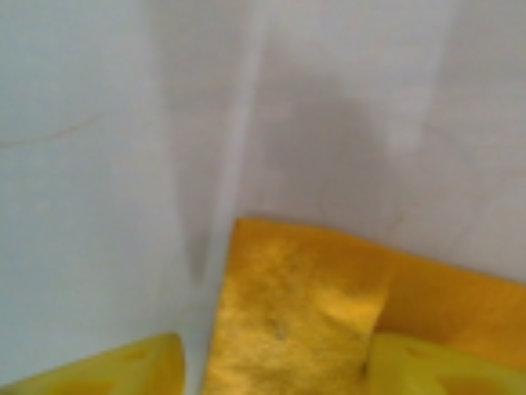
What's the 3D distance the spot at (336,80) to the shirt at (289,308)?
roughly 5.4 cm
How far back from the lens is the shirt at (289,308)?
roughly 9.2 cm
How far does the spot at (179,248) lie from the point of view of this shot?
roughly 9.7 cm
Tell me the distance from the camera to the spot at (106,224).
roughly 9.9 cm
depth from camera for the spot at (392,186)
roughly 8.8 cm
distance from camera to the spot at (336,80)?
roughly 8.7 cm
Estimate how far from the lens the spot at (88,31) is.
roughly 9.4 cm
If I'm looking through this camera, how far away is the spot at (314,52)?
roughly 8.7 cm
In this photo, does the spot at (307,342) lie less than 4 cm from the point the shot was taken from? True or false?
false
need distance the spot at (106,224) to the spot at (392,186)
roughly 7.0 cm
